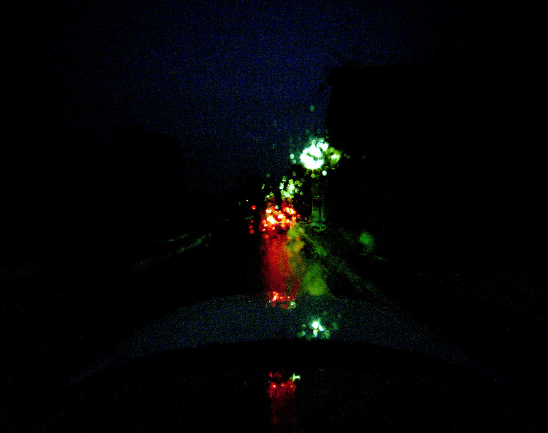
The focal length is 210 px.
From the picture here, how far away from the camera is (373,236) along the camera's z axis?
7347mm

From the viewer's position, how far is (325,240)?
11075 mm

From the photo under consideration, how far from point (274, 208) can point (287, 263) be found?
4820 cm

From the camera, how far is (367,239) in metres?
7.39

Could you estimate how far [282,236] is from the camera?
14.0 meters

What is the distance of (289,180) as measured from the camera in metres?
56.1

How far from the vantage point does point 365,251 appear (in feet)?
24.2

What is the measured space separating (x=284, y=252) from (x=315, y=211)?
1830 centimetres

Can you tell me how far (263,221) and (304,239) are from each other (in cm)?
598

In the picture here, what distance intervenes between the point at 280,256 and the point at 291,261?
0.98 m

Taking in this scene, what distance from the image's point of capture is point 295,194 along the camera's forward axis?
5361cm

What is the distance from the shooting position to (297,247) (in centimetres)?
997

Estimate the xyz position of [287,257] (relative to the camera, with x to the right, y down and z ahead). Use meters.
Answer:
(0.35, 1.55, 7.57)

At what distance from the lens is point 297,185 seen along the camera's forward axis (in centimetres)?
5251

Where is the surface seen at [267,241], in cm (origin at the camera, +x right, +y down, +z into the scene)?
(-58, 151, 1195)

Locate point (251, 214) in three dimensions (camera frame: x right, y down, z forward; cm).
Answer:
(-658, -11, 5160)
